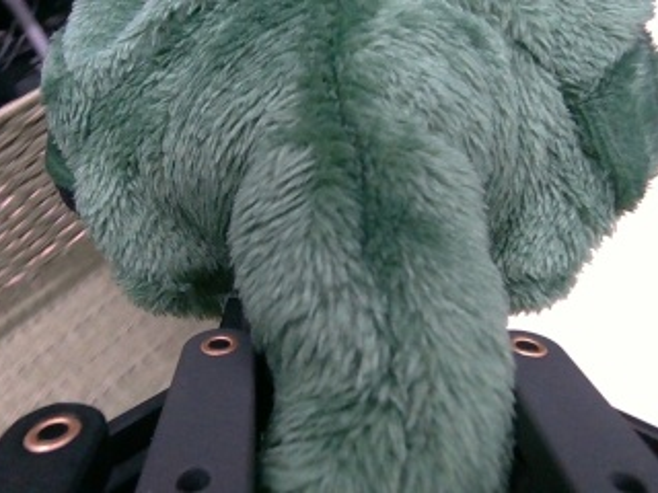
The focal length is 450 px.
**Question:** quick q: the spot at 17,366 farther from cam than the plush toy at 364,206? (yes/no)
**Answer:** yes

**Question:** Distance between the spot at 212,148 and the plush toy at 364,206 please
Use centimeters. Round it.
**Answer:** Approximately 3 cm.

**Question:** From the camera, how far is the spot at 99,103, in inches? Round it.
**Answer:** Roughly 3 in.

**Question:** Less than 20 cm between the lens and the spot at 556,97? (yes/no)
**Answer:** yes

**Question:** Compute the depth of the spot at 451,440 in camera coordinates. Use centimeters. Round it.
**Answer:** Roughly 6 cm.

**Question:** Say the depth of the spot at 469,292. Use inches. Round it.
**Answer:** I'd estimate 3 in.

